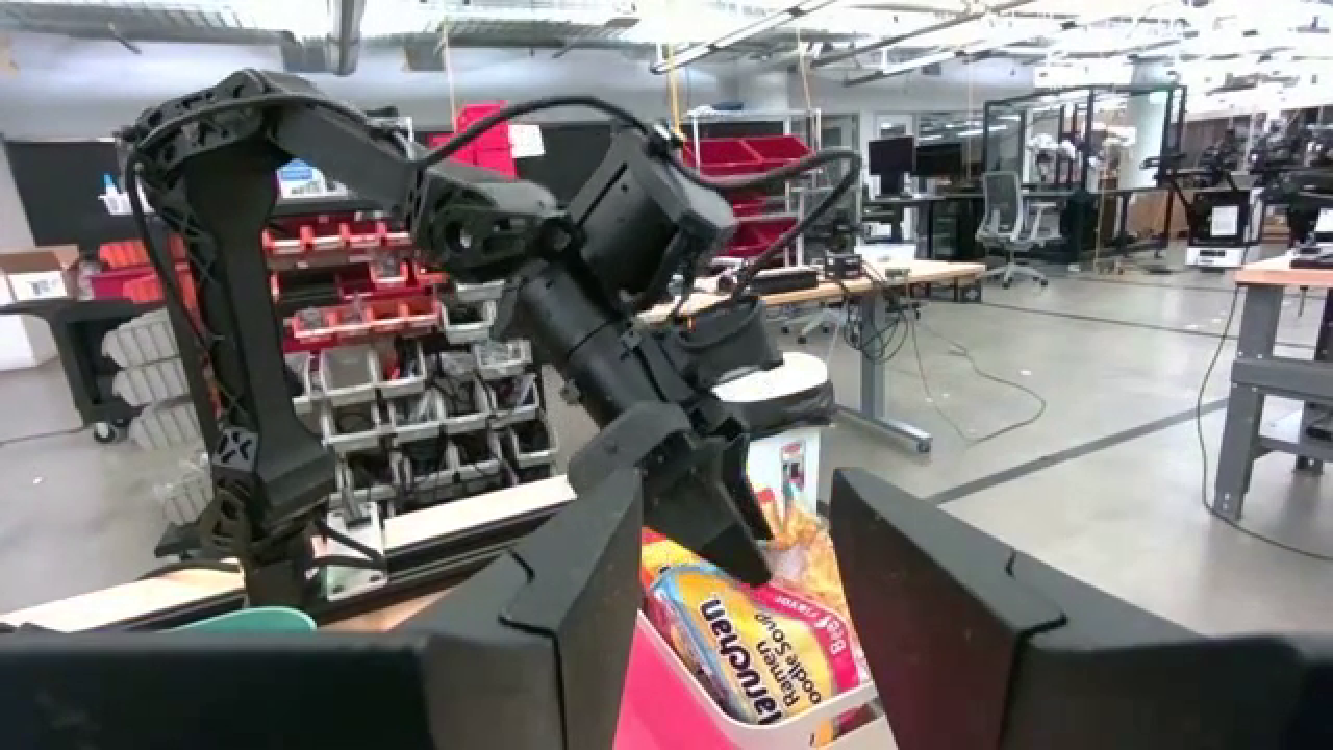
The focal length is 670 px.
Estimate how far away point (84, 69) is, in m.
3.988
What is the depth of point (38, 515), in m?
2.668
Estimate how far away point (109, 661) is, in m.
0.035
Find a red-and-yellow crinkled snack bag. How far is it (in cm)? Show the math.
Position in the image: (757, 636)
Edge pixels: (698, 562), (816, 702)
Size in pixels = √((816 − 698)² + (702 − 562)²) = 183 px
Physical size ≈ 10.1 cm
Distance from the camera = focal length × physical size ÷ size in pixels = 670 × 10.1 ÷ 183 = 37.0 cm
